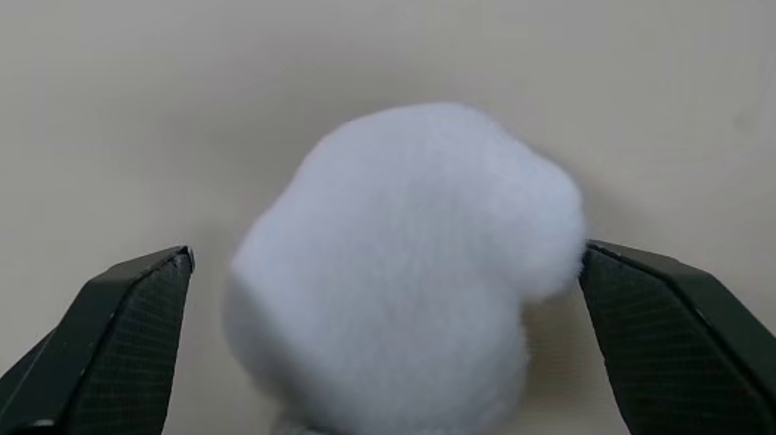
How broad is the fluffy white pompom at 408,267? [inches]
About 1.8 inches, judging by the image.

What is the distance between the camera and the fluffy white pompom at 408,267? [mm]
Around 95 millimetres.

